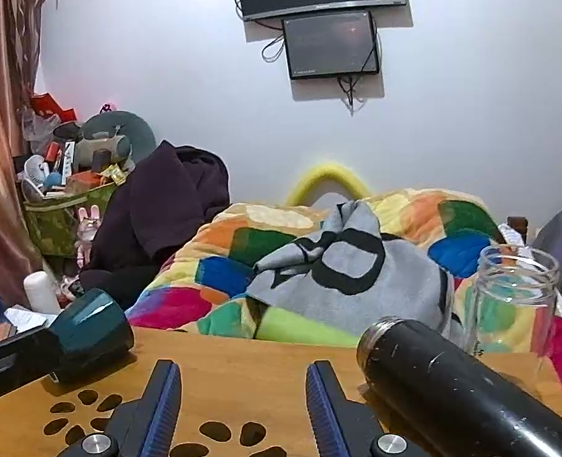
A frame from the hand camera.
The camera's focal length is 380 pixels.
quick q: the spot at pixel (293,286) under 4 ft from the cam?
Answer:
Yes.
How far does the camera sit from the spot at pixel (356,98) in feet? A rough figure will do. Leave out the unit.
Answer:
5
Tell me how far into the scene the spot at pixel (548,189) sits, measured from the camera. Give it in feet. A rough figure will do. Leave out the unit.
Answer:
5
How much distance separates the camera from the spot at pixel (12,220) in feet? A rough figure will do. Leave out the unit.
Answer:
5
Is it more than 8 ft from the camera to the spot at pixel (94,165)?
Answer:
No.
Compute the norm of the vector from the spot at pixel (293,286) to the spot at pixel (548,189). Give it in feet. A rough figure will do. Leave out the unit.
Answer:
5
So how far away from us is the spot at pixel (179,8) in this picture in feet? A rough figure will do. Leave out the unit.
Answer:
6
